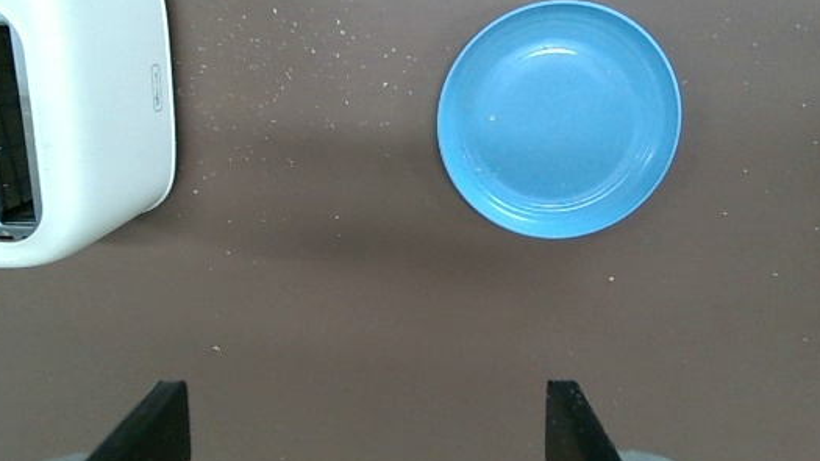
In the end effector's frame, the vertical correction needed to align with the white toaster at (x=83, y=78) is 9.7 centimeters up.
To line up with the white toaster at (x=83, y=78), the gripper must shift left.
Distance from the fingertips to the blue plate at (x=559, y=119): 38.7 centimeters.
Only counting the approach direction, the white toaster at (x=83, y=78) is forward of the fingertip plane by 22.9 centimeters.
